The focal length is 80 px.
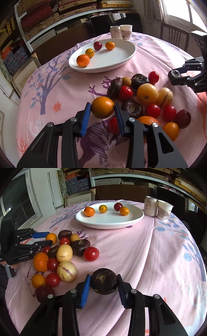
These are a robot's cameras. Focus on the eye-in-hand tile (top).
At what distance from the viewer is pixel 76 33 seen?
0.865 metres

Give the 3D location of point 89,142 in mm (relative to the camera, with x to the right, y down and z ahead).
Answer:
(-23, 104, 116)

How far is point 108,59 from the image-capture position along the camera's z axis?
0.882 feet

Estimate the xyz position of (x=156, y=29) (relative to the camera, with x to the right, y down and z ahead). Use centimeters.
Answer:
(96.9, -100.7, 91.5)

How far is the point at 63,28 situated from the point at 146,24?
1428mm

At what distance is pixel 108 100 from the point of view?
120mm

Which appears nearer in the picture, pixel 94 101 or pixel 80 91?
pixel 94 101

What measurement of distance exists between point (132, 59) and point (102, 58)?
10.8cm

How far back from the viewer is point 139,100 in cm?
13.8

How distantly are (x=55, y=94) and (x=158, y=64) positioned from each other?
1.121 feet

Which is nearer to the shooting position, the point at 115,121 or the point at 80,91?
the point at 115,121

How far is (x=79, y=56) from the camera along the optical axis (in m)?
0.237

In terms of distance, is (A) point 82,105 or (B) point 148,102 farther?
(A) point 82,105

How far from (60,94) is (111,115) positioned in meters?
0.160

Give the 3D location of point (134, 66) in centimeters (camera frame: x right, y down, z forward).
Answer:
(9.6, -5.5, 22.1)

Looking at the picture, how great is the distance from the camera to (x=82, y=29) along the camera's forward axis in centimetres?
86.2

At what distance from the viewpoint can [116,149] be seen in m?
0.100

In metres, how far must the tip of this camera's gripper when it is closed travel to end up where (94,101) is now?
0.018

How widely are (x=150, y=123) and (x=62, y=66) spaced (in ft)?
1.240

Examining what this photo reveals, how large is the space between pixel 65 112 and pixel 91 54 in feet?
0.721

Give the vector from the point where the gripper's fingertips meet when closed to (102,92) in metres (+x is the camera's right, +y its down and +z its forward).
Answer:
(0.001, -0.018, 0.055)

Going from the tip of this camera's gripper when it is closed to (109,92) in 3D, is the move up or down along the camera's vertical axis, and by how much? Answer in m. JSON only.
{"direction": "up", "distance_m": 0.022}

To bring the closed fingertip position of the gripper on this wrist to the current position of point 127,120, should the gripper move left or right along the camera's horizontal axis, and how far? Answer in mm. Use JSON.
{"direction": "right", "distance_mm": 27}

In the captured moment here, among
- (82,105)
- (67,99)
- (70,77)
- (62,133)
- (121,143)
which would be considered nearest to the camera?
(62,133)

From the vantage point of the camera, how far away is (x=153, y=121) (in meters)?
0.082

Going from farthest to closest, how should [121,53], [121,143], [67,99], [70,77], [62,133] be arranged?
[121,53], [70,77], [67,99], [121,143], [62,133]

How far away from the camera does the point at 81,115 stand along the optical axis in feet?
0.290
